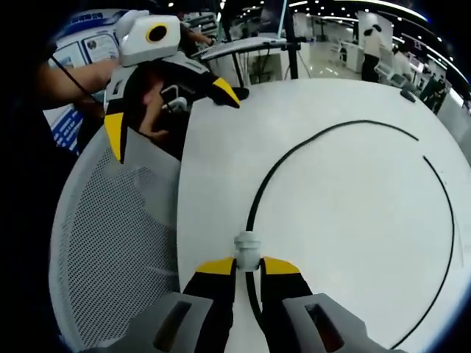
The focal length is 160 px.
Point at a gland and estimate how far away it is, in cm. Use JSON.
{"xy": [247, 248], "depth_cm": 11.2}
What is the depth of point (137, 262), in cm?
15.4
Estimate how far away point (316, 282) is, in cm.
13.6
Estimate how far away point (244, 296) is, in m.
0.143
